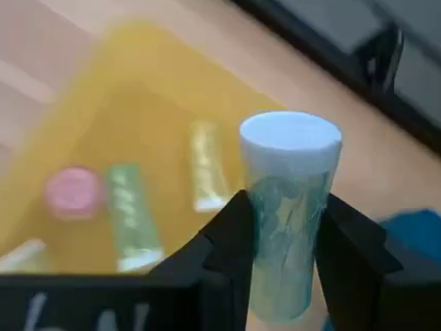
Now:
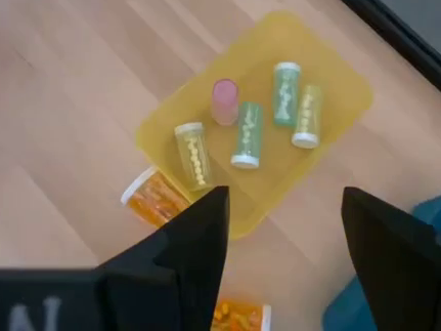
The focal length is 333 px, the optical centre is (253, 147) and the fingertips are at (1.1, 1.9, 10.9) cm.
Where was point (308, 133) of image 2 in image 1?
[219, 195]
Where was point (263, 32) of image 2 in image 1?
[112, 53]
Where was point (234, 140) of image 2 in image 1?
[111, 232]
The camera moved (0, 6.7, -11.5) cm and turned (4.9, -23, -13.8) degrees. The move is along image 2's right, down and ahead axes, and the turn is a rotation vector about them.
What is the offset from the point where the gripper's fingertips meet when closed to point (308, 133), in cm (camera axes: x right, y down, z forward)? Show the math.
In image 1: (219, 195)
Lens distortion: small
Corrected for the turn = (219, 195) rotated by (-4.9, 23, 13.8) degrees = (340, 233)
Shift in y = 233 − 133 = 100 px
Pixels from centre = 233 − 147 = 86 px
Depth = (focal length × move down − pixels from centre × move ahead) ÷ shift = (333 × 6.7 − 86 × (-11.5)) ÷ 100 = (2231.1 − (-989)) ÷ 100 = 3220.1 ÷ 100 = 32.2 cm
Right of the camera = (x − centre x) × depth ÷ focal length = (308 − 253) × 32.2 ÷ 333 = 5.3 cm
Down from the camera = (y − centre y) × depth ÷ focal length = (133 − 147) × 32.2 ÷ 333 = -1.4 cm
Offset = (right, down, depth) − fingertips = (5.3, -1.4, 32.2) − (1.1, 1.9, 10.9) = (4.2, -3.3, 21.3) cm
Would closing now pinch that exact spot? no
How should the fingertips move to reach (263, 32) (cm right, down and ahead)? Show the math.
In image 1: (112, 53)
Lens distortion: small
Corrected for the turn = (112, 53) rotated by (-4.9, 23, 13.8) degrees = (274, 76)
Shift in y = 76 − 32 = 44 px
Pixels from centre = 76 − 147 = -71 px
Depth = (focal length × move down − pixels from centre × move ahead) ÷ shift = (333 × 6.7 − (-71) × (-11.5)) ÷ 44 = (2231.1 − 816.5) ÷ 44 = 1414.6 ÷ 44 = 32.1 cm
Right of the camera = (x − centre x) × depth ÷ focal length = (263 − 253) × 32.1 ÷ 333 = 1.0 cm
Down from the camera = (y − centre y) × depth ÷ focal length = (32 − 147) × 32.1 ÷ 333 = -11.1 cm
Offset = (right, down, depth) − fingertips = (1.0, -11.1, 32.1) − (1.1, 1.9, 10.9) = (-0.1, -13.0, 21.2) cm
Would closing now pinch that exact spot? no
